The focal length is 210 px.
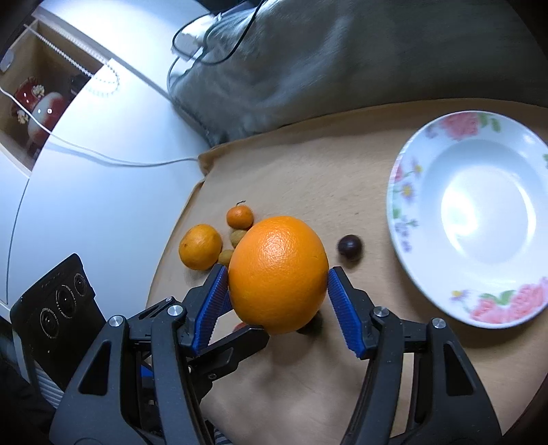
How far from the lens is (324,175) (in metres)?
0.244

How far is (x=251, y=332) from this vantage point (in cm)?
9.8

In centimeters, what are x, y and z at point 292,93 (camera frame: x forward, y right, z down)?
(23.6, 2.2, -15.6)

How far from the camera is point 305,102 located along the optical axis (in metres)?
0.243

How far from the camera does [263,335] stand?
10.1cm

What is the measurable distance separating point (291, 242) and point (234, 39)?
25.9 centimetres

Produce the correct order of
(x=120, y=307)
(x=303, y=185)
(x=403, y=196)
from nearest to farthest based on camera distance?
(x=403, y=196) < (x=303, y=185) < (x=120, y=307)

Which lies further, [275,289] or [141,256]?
[141,256]

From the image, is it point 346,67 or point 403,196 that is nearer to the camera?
point 403,196

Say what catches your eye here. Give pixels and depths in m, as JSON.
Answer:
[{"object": "tan cloth", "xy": [308, 178], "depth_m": 0.258}]

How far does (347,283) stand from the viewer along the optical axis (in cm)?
9.7

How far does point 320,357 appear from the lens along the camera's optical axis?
0.481ft

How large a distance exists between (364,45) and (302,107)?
0.420ft

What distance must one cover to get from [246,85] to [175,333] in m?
0.304

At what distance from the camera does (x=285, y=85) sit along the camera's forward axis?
0.233 m

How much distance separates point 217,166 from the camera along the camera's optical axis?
0.450m

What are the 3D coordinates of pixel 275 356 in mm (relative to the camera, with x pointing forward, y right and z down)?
(171, 0, 134)

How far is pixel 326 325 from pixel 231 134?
0.395 m
